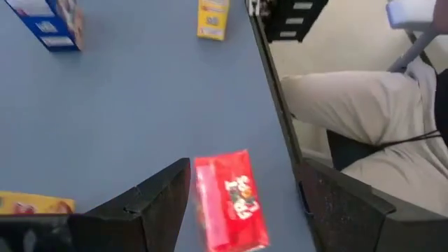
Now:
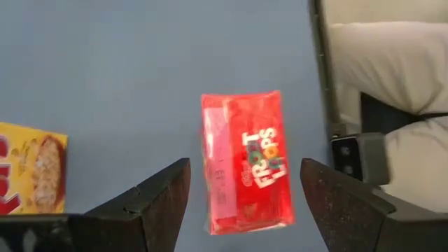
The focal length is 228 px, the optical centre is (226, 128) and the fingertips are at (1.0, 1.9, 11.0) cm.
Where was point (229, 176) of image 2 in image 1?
[219, 213]
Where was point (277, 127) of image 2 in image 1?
[249, 175]
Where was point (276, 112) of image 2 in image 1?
[246, 164]
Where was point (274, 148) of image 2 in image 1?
[248, 190]
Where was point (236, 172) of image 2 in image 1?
[224, 210]
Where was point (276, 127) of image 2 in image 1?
[248, 174]
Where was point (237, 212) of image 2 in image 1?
[228, 240]
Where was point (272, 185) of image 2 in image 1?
[251, 217]
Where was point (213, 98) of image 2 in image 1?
[203, 159]
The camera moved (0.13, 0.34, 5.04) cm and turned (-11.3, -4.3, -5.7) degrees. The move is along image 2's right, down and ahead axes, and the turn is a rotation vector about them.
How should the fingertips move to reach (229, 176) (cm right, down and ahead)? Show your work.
In image 1: (219, 213)
Lens distortion: small
With the camera's turn undone = (219, 213) rotated by (11.3, 4.3, 5.7) degrees = (230, 165)
Disparity in y = 165 - 176 = -11 px
Pixels from centre = 165 - 128 = 37 px
Depth = (focal length * move down - pixels from centre * move ahead) / disparity = (228 * 0.34 - 37 * 5.04) / (-11) = (77.52 - 186.48) / (-11) = -108.96 / (-11) = 9.9 cm
Right of the camera = (x - centre x) * depth / focal length = (229 - 226) * 9.9 / 228 = 0.1 cm
Down from the camera = (y - centre y) * depth / focal length = (176 - 128) * 9.9 / 228 = 2.1 cm
From the fingertips = (right, down, depth) - fingertips = (0.1, 2.1, 9.9) - (1.0, 1.9, 11.0) = (-0.9, 0.2, -1.1) cm
Between the fingers? yes
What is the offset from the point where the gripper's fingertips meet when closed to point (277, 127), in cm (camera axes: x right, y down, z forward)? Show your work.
In image 1: (249, 175)
Lens distortion: small
With the camera's turn undone = (249, 175) rotated by (11.3, 4.3, 5.7) degrees = (263, 133)
Disparity in x = 263 - 277 = -14 px
Pixels from centre = 263 - 226 = 37 px
Depth = (focal length * move right - pixels from centre * move ahead) / disparity = (228 * 0.13 - 37 * 5.04) / (-14) = (29.64 - 186.48) / (-14) = -156.84 / (-14) = 11.2 cm
Right of the camera = (x - centre x) * depth / focal length = (277 - 226) * 11.2 / 228 = 2.5 cm
Down from the camera = (y - centre y) * depth / focal length = (127 - 128) * 11.2 / 228 = 0.0 cm
From the fingertips = (right, down, depth) - fingertips = (2.5, 0.0, 11.2) - (1.0, 1.9, 11.0) = (1.5, -1.9, 0.2) cm
Between the fingers? maybe
